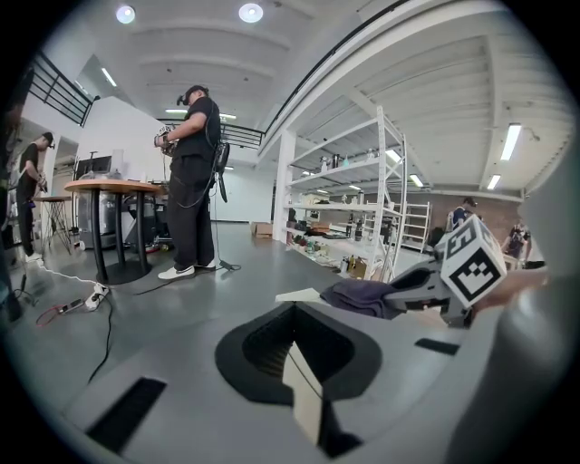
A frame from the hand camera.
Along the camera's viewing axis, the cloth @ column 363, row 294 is 0.7 ft out.
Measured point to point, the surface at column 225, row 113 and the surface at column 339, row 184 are 22.7 ft apart.
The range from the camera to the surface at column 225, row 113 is 16.0 ft.
